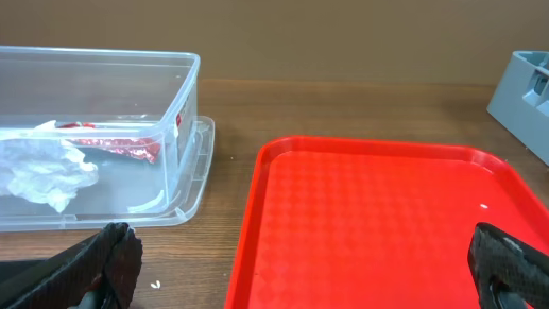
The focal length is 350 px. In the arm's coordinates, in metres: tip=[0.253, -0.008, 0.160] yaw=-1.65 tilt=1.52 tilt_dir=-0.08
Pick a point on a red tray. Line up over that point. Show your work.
Red tray: at (366, 208)
Where the gripper would land: below the image
Error right in the image ≈ 0.074 m
Error up in the image ≈ 0.195 m
Image right, in the arm's axes = (cos(yaw), sin(yaw)) = (cos(-1.65), sin(-1.65)) = (-0.079, -0.997)
Image up, in the arm's axes = (-sin(yaw), cos(yaw)) = (0.997, -0.079)
Move = error right × image right + error up × image up = 0.074 × (-0.079, -0.997) + 0.195 × (0.997, -0.079) = (0.189, -0.089) m
Goal = tip + move = (0.253, -0.008) + (0.189, -0.089) = (0.442, -0.097) m
Length of the move = √(0.189² + (-0.089)²) = 0.209 m
Lined up to begin with (within 0.02 m)? 0.209 ≥ 0.02, so no
